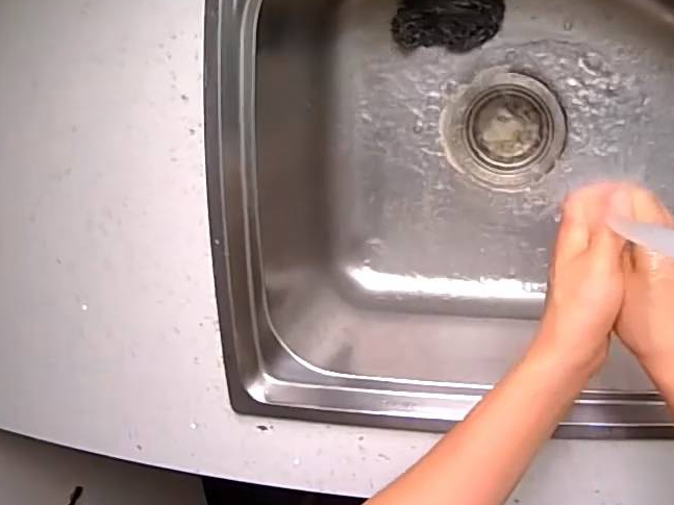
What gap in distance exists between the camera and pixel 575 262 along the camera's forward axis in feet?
1.192

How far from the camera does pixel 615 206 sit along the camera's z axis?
37.7cm

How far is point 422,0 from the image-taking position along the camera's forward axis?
0.552 m

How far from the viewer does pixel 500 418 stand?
0.353 m

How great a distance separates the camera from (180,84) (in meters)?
0.467

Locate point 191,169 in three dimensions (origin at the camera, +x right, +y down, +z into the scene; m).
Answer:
(-0.112, -0.062, 0.479)

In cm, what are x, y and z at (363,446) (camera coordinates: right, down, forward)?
(1.8, 15.5, 50.1)

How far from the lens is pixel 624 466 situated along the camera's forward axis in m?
0.439

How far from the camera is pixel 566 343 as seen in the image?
13.75 inches

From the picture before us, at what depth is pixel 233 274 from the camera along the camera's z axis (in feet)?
1.607

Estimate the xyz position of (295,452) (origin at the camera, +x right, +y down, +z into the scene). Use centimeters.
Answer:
(-3.9, 16.4, 51.8)

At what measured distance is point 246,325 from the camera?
503mm
